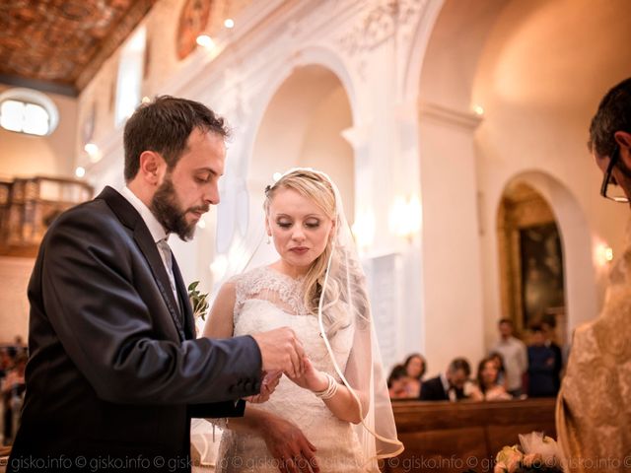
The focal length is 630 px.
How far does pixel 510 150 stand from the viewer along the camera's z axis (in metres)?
11.8

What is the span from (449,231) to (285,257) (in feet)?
16.8

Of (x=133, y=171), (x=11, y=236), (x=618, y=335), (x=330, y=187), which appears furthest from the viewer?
(x=11, y=236)

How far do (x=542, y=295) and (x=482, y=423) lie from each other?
1182 centimetres

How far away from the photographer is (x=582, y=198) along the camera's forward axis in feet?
38.2

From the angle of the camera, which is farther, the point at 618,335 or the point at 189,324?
the point at 189,324

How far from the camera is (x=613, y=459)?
1.53 metres

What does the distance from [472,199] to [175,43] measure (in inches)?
332

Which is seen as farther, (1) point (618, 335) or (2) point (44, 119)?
(2) point (44, 119)

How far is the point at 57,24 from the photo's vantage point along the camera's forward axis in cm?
1611

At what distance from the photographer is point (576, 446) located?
1609 mm

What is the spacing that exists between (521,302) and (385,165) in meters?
9.31

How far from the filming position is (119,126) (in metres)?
14.9

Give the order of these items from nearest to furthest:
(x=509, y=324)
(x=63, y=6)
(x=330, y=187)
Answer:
1. (x=330, y=187)
2. (x=509, y=324)
3. (x=63, y=6)

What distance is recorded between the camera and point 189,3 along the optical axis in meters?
12.9

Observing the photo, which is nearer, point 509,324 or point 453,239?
point 453,239

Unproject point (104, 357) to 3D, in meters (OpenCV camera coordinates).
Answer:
(-0.53, 0.30, 1.57)

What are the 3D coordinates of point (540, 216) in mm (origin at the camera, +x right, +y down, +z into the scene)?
(5570, -500, 15633)

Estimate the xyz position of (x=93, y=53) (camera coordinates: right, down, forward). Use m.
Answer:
(-6.24, -5.13, 17.75)

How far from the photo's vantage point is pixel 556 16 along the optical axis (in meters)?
9.97

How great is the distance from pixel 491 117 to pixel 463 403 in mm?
8629

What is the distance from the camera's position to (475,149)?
38.4ft

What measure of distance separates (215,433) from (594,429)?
1.73 meters
